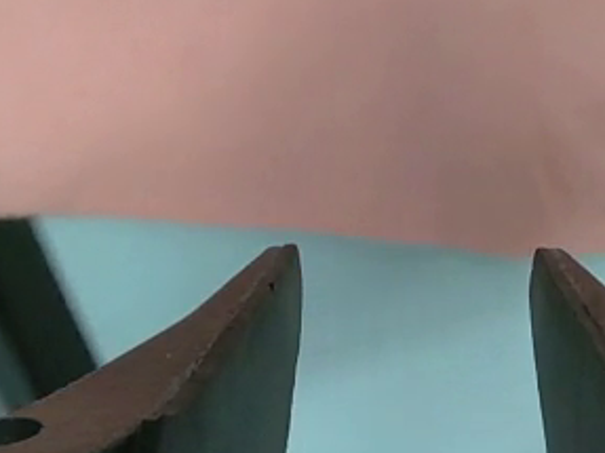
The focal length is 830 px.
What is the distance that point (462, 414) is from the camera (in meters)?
0.250

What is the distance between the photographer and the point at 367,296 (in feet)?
0.789

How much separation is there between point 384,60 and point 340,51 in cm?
1.2

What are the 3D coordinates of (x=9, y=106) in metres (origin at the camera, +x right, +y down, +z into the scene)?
(-0.073, -0.030, 0.221)

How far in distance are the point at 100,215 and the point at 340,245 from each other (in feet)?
0.214

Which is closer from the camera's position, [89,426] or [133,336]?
[89,426]

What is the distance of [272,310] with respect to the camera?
0.120 m

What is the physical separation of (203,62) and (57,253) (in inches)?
2.55

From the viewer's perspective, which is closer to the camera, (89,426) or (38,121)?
(89,426)

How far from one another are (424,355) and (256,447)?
0.146 metres

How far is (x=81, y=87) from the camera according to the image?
222 millimetres

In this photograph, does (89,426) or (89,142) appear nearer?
(89,426)

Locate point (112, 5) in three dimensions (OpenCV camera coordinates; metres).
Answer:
(-0.047, -0.055, 0.218)

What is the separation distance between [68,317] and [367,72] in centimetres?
10.6

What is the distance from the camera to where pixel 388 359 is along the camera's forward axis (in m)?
0.245

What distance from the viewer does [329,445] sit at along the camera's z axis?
0.251 metres

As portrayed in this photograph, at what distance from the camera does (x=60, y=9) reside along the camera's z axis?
21.8cm

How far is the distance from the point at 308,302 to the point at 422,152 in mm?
54

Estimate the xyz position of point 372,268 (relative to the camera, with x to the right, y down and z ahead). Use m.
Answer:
(0.020, 0.012, 0.238)

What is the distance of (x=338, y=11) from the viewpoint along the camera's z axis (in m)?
0.221

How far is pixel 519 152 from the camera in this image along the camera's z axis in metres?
0.230
